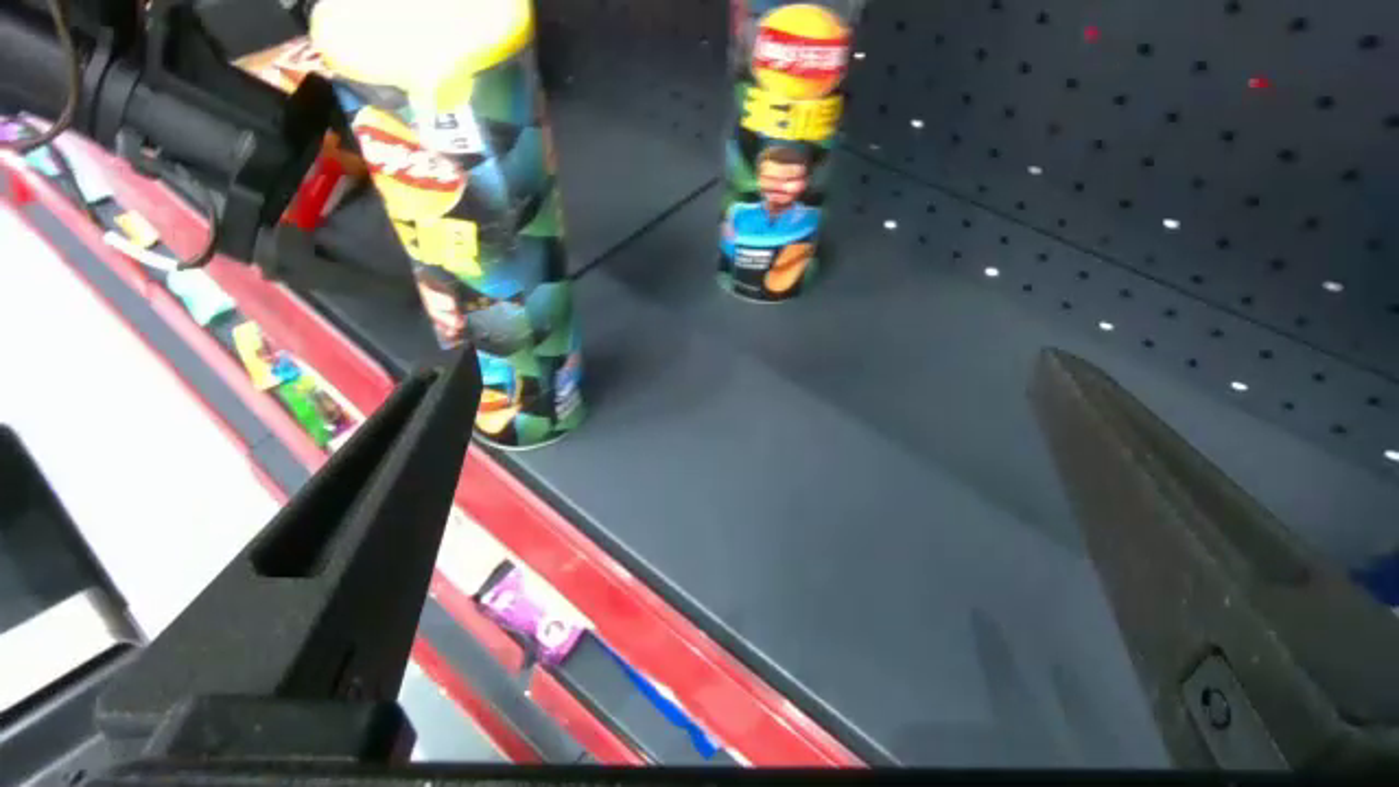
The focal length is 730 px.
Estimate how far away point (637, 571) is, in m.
0.327
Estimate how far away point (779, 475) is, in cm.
36.0
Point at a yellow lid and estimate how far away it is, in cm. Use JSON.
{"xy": [409, 44], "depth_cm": 20.4}
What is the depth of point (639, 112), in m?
0.568
